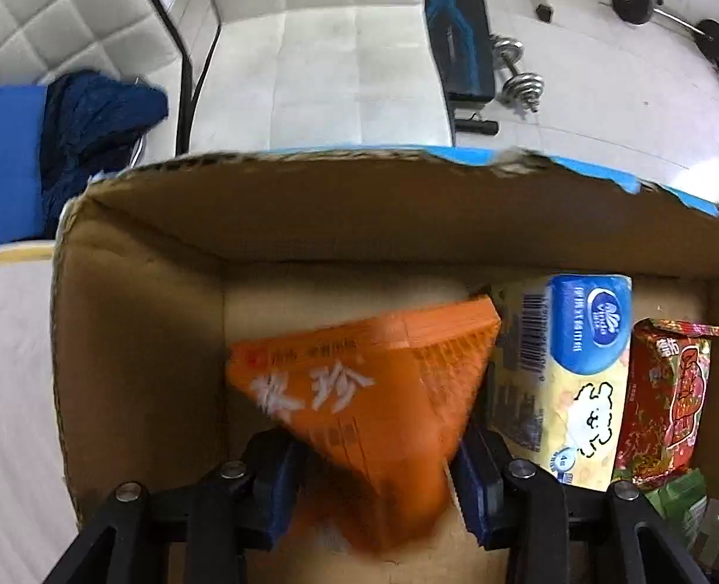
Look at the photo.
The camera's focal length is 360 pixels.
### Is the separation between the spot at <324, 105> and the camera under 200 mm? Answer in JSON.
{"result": false}

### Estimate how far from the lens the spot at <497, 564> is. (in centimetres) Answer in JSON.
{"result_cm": 15.7}

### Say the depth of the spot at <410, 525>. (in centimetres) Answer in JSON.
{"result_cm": 7.7}

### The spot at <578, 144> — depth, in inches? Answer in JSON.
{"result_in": 35.9}

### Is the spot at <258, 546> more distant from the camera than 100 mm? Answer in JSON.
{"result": false}

